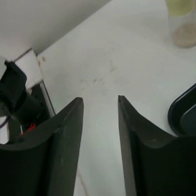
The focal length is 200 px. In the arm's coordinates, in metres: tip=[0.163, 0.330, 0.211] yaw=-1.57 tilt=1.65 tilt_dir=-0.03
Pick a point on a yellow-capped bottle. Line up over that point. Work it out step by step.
Yellow-capped bottle: at (184, 20)
Spot straight below the gripper: (165, 180)
Error right in the image ≈ 0.099 m
Error up in the image ≈ 0.234 m
Image right, in the arm's axes = (cos(yaw), sin(yaw)) = (cos(-1.57), sin(-1.57)) = (0.001, -1.000)
Image up, in the arm's axes = (-sin(yaw), cos(yaw)) = (1.000, 0.001)
Move = error right × image right + error up × image up = 0.099 × (0.001, -1.000) + 0.234 × (1.000, 0.001) = (0.234, -0.099) m
Target = tip + move = (0.163, 0.330) + (0.234, -0.099) = (0.397, 0.231) m
Length of the move = √(0.234² + (-0.099)²) = 0.254 m
Already lined up (within 0.02 m)? 0.254 ≥ 0.02, so no
